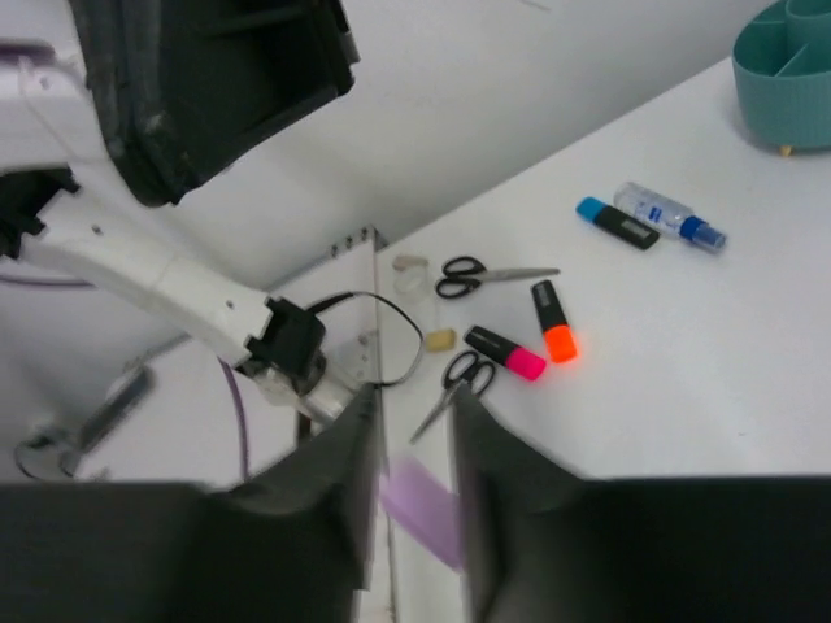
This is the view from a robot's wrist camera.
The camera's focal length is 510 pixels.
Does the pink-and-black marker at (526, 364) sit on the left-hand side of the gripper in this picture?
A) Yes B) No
B
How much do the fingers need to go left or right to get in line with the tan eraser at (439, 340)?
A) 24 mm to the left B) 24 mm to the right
B
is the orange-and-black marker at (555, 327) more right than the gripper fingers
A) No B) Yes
B
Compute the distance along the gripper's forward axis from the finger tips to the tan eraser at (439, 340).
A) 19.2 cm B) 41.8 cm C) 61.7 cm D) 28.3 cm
D
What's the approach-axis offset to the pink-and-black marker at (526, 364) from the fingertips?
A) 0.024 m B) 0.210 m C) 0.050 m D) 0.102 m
B
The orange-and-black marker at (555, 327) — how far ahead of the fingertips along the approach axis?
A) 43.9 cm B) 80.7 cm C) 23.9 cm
C
